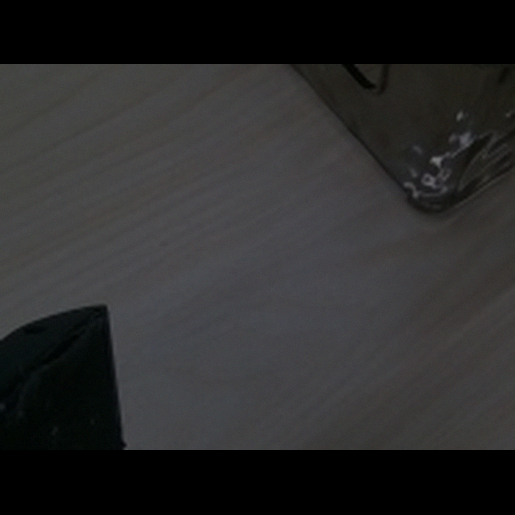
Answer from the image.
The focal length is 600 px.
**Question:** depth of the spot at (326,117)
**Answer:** That's 23.3 centimeters.

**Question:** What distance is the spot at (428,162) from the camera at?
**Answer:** About 18.7 centimeters from the camera.

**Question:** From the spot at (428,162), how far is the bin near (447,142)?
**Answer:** roughly 1.3 centimeters

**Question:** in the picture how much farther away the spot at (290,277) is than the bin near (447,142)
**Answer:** The gap is 2.9 centimeters.

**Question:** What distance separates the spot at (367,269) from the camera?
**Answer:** Depth: 20.3 centimeters.

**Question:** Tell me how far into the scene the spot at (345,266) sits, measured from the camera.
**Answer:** About 20.4 centimeters from the camera.

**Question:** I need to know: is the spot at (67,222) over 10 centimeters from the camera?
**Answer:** yes

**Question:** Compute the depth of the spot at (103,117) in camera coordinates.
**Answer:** About 24.2 centimeters from the camera.

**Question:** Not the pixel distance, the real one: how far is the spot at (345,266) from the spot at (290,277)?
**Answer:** roughly 1.9 centimeters

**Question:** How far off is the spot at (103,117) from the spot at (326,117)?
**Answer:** Around 8.4 centimeters, point to point.

